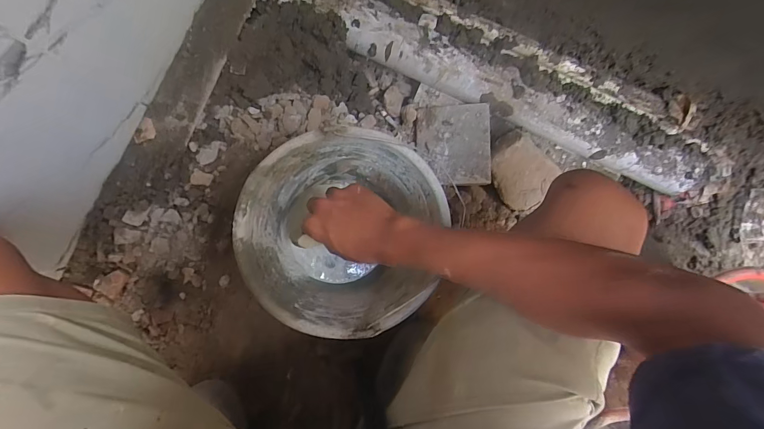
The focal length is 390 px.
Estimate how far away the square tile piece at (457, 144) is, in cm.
63.7
